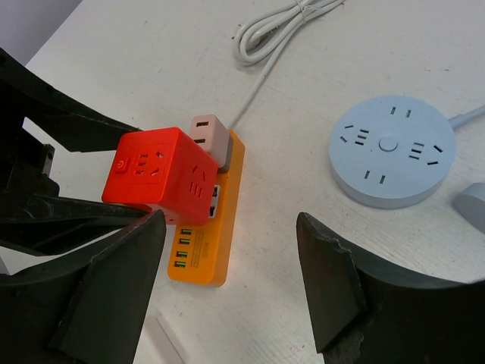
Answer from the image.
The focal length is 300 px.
Q1. How far back from the lens is the small pink charger block? (Unit: cm) No need to be exact.
A1. 26 cm

Q2. Along the approach axis only, how far from the fingertips to the orange power strip? (Unit: cm) No need to be exact.
A2. 5 cm

Q3. does the gripper's pointing line pass within 3 cm of the small pink charger block
A3. no

Q4. I'm aiming for the orange power strip: left or right from here?
A4. left

